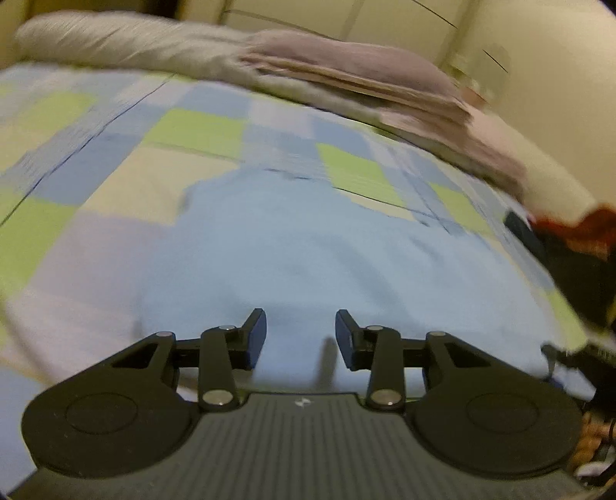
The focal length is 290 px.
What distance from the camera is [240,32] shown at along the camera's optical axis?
893 millimetres

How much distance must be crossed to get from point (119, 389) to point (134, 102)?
1.779 feet

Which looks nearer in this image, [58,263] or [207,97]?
[58,263]

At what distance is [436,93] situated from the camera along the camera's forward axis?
730 millimetres

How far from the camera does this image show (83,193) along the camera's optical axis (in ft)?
0.73

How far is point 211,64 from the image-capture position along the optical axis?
22.79 inches

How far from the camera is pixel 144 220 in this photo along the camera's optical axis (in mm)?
230

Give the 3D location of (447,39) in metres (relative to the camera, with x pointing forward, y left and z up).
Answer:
(1.654, -1.202, 1.721)

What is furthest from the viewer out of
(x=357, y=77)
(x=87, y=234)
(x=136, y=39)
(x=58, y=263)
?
(x=357, y=77)

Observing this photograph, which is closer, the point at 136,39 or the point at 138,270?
the point at 138,270

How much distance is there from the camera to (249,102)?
0.58 meters

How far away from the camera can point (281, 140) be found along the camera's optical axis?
19.10 inches

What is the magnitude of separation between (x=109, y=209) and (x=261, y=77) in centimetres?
58.1

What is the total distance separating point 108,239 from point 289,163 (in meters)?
0.30

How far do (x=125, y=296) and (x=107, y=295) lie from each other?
0.047 feet

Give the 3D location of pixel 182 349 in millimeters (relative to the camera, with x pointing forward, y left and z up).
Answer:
(88, 41, -35)

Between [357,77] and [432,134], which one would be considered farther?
[432,134]

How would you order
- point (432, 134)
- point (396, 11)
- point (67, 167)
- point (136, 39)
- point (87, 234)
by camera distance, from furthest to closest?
point (396, 11) → point (432, 134) → point (136, 39) → point (67, 167) → point (87, 234)

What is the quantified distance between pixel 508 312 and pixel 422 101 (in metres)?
0.72

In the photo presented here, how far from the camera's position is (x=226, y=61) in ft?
1.94

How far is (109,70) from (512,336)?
941 millimetres

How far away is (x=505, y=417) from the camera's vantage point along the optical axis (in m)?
0.04

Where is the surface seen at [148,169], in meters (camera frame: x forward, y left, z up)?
(0.290, 0.180, 0.091)
